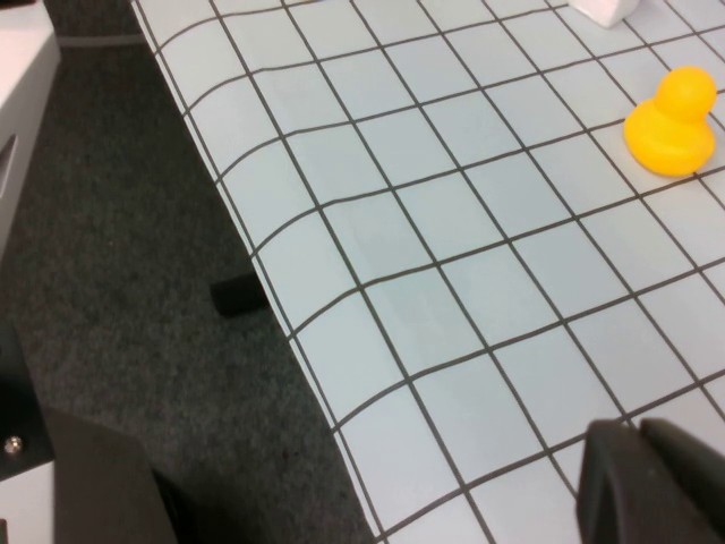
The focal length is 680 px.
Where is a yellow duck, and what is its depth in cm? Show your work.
Location: (674, 124)
Endpoints: (651, 97), (711, 154)
Size in pixels = √((711 - 651)² + (154 - 97)²) = 83 px
Physical size ≈ 4.2 cm
Distance from the camera = focal length × physical size / size in pixels = 680 × 4.2 / 83 = 34.4 cm
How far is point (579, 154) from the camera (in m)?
0.37
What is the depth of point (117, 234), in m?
1.09
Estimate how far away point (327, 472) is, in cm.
93.3
